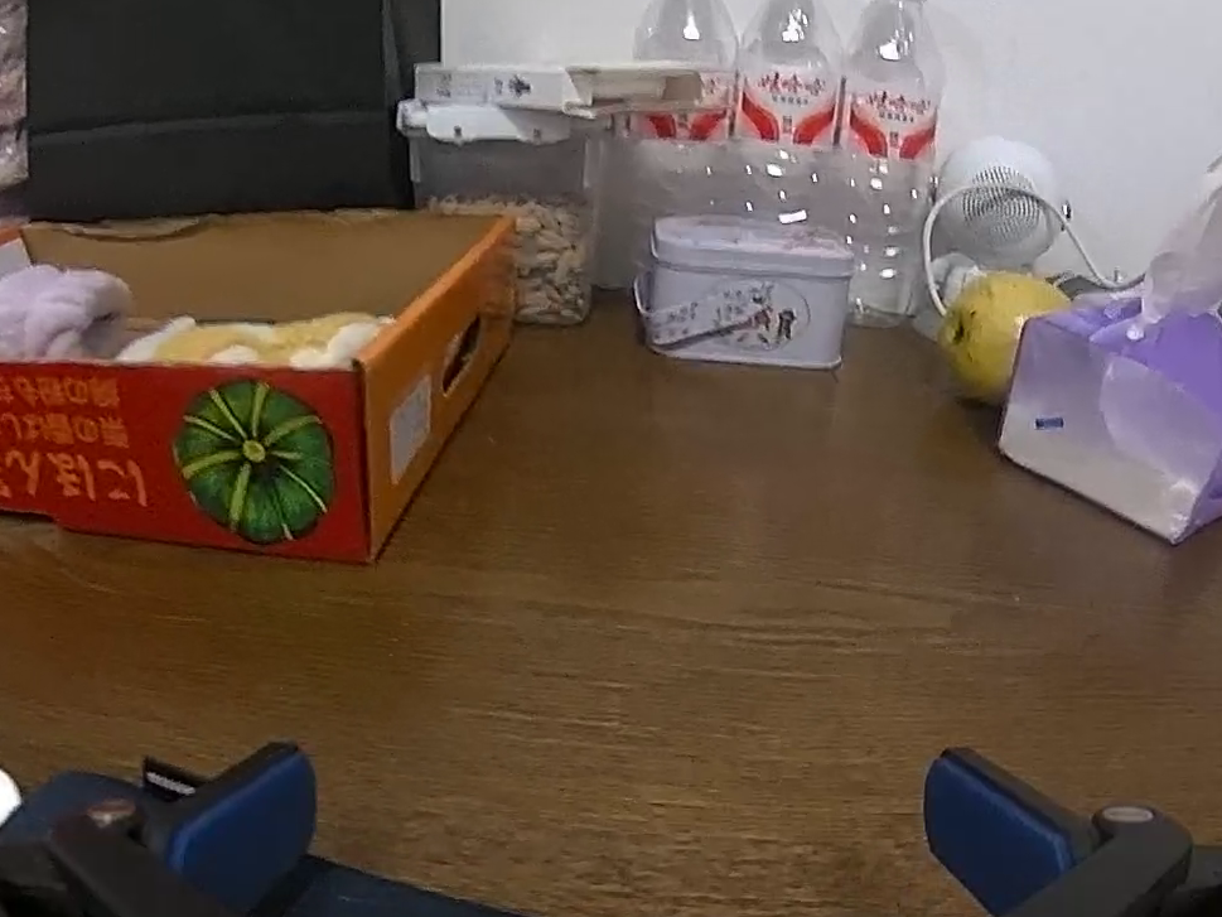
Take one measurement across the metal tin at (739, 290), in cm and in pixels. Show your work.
Actual size ≈ 10.9 cm
Edge pixels: (643, 283), (849, 299)
Size in the image = √((849 - 643)² + (299 - 283)²) = 207 px
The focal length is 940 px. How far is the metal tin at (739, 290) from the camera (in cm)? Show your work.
Depth = focal length × actual size / size in the image = 940 × 10.9 / 207 = 49.5 cm
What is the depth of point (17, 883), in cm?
7.2
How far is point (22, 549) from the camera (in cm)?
29.9
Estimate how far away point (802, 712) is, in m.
0.256
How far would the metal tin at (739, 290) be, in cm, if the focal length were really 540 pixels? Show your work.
Depth = focal length × actual size / size in the image = 540 × 10.9 / 207 = 28.4 cm
